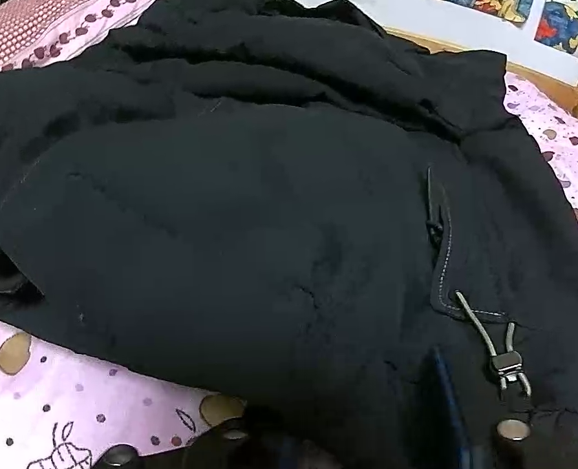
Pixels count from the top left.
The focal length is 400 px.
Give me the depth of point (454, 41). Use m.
0.728 m
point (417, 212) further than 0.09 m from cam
Yes
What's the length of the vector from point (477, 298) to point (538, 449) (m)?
0.107 m
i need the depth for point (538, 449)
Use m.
0.058 m
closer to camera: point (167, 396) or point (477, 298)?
Point (167, 396)
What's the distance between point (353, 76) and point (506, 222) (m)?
0.204 m
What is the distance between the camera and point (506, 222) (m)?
0.206 m
